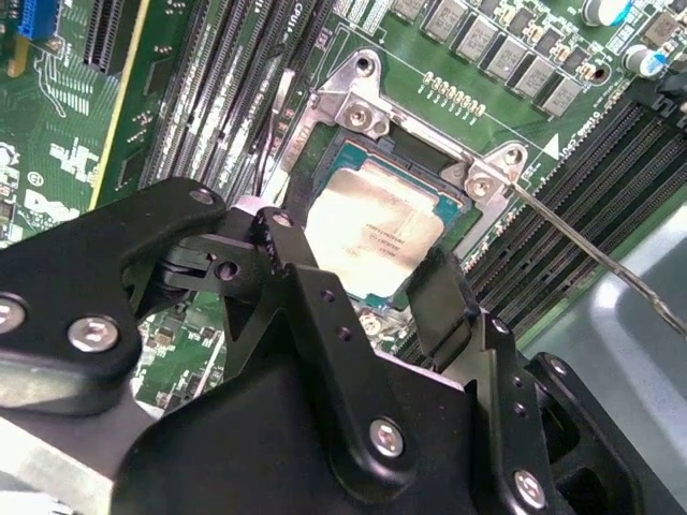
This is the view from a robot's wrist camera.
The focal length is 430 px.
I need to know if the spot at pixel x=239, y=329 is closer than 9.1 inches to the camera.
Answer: yes
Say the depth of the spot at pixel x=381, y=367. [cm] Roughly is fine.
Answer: 7
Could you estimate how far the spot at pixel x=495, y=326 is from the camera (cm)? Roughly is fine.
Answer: 11
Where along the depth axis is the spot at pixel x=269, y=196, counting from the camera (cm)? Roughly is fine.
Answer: 15
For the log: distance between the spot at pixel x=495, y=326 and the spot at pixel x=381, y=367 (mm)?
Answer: 51
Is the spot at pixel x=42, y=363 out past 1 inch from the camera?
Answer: yes
